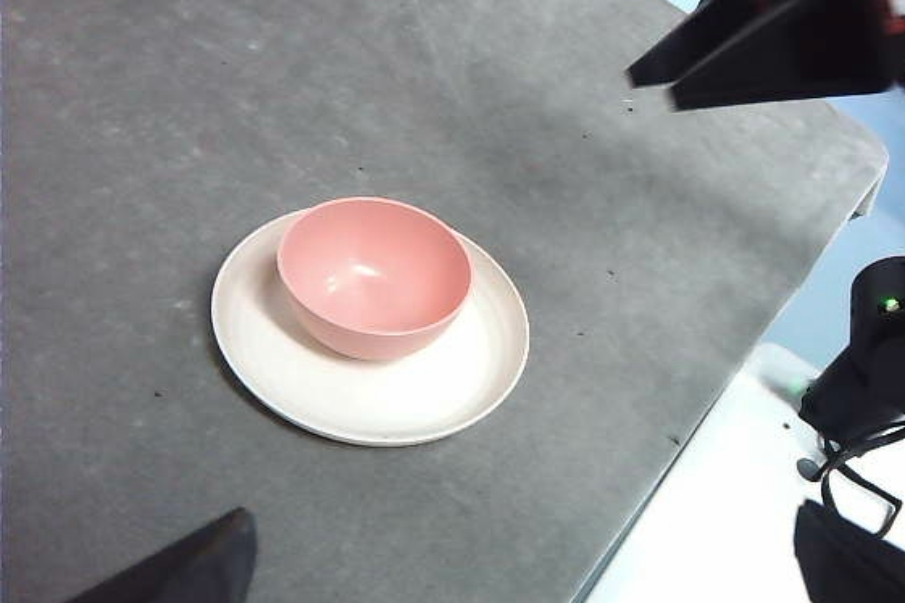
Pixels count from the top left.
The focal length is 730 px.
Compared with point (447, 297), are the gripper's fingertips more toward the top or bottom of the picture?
bottom

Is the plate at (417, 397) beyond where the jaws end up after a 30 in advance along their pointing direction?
no

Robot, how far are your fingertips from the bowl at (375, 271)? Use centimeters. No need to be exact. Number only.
41

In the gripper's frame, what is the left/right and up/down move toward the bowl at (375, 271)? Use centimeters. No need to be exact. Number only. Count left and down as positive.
(+11, +6)

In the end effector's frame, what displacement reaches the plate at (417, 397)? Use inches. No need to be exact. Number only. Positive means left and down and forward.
(+3, +5, +12)

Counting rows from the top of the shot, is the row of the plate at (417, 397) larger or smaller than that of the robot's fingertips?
smaller

